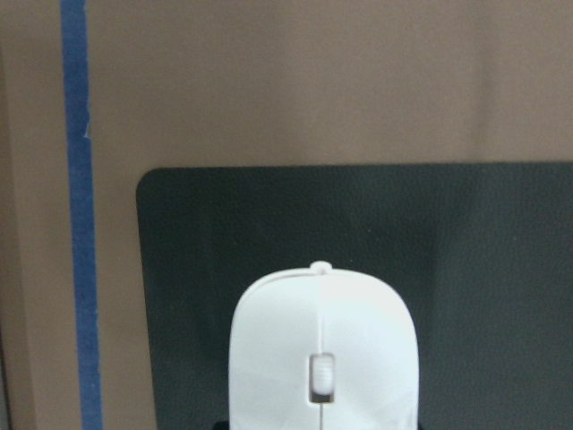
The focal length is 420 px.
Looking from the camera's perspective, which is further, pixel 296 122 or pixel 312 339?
pixel 296 122

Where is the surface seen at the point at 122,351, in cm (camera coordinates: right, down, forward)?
(-7.0, 5.7, 17.6)

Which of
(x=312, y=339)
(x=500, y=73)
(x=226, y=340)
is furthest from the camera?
(x=226, y=340)

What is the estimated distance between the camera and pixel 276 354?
122 mm

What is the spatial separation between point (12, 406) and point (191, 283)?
10.5 cm

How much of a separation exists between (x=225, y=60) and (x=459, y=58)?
0.271ft

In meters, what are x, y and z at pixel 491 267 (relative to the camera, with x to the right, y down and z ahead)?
(0.077, 0.019, 0.156)

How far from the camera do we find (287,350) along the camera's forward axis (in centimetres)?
12.1

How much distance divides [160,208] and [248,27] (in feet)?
0.245

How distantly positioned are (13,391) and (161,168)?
12.4cm

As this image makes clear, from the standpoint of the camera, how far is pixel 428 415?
0.169m

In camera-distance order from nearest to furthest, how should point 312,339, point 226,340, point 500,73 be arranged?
point 312,339 → point 500,73 → point 226,340

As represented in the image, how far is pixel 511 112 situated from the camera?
0.479 feet

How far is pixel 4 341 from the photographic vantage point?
18.0 cm

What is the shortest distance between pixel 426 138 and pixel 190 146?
0.287 ft

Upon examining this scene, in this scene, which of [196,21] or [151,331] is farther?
[151,331]

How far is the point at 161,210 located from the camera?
0.163 m

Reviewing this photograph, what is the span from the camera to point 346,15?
145 mm

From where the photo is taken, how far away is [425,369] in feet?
0.541

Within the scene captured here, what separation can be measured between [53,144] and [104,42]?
44mm

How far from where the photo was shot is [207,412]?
17.8cm

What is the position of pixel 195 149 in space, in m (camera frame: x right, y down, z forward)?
(-0.034, -0.026, 0.158)
